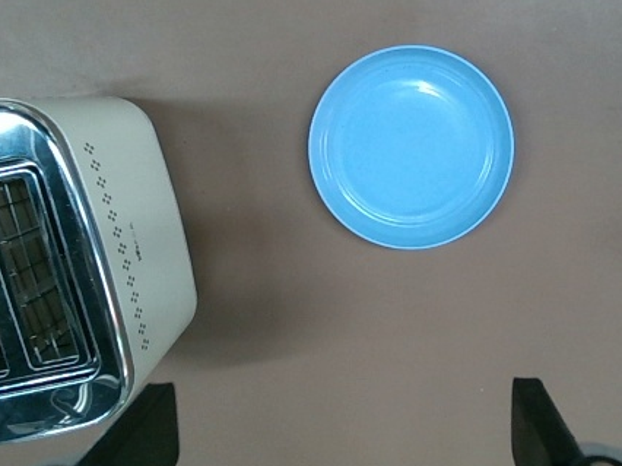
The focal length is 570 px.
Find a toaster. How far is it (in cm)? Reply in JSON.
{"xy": [60, 186], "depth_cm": 38.7}
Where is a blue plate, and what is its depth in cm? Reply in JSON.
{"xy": [411, 139], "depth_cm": 56.3}
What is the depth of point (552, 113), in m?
0.569
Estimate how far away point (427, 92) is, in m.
0.554
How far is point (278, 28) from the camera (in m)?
0.550
